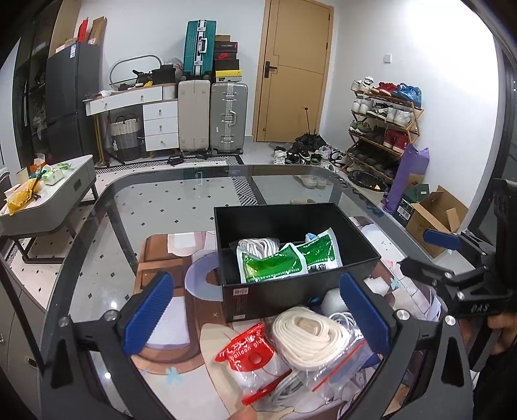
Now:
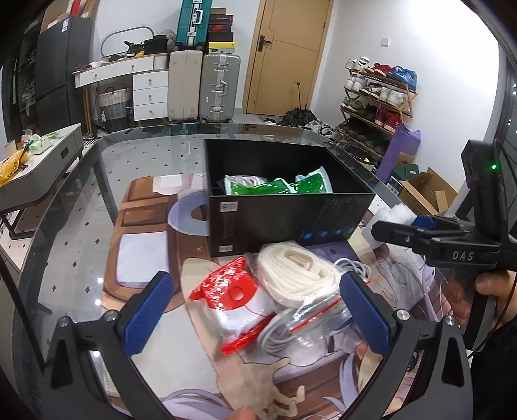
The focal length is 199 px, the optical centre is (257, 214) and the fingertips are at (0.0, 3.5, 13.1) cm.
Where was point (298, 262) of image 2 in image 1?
[307, 327]
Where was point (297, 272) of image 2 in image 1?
[308, 339]
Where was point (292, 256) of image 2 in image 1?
[302, 321]
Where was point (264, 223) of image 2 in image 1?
[274, 296]
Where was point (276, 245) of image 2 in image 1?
[286, 312]
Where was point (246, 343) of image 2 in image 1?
[261, 397]
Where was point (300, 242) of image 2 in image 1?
[309, 304]
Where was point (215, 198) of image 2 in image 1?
[228, 287]
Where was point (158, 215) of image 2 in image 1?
[175, 278]
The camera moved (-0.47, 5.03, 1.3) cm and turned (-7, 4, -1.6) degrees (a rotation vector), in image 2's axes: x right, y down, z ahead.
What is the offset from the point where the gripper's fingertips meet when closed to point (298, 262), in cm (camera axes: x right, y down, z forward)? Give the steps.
Match in image 1: (307, 327)
Lens distortion: too large to triangulate
Estimated depth ≈ 16.4 cm
Right of the camera ≈ 3.5 cm
Down from the camera ≈ 4.1 cm
From the fingertips = (right, down, depth) - fingertips = (3.5, 4.1, 16.4) - (0.0, 3.5, 13.1) = (3.5, 0.6, 3.3) cm
Is that point where the fingertips would close? no
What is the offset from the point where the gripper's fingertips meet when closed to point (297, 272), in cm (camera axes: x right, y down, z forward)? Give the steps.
Match in image 1: (308, 339)
Lens distortion: too large to triangulate
Estimated depth ≈ 14.8 cm
Right of the camera ≈ 3.2 cm
Down from the camera ≈ 4.5 cm
From the fingertips = (right, down, depth) - fingertips = (3.2, 4.5, 14.8) - (0.0, 3.5, 13.1) = (3.2, 1.0, 1.7) cm
Is that point where the fingertips would close? maybe
